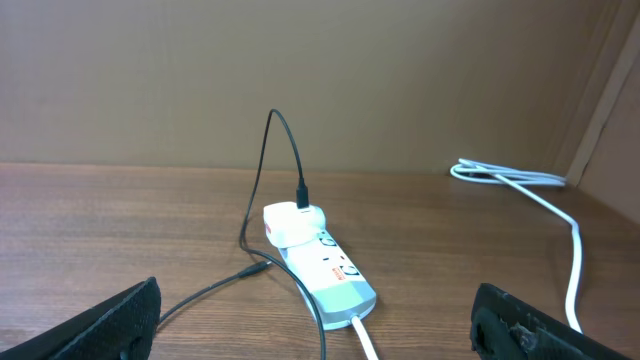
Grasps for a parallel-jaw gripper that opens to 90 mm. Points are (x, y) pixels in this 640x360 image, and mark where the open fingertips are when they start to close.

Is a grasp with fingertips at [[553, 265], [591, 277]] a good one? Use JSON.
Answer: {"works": true}

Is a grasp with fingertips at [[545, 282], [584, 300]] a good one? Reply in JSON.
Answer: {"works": false, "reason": "off_balance"}

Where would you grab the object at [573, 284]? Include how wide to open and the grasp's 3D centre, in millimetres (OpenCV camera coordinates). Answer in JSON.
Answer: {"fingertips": [[559, 255], [585, 264]], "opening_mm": 27, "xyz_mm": [328, 103, 412]}

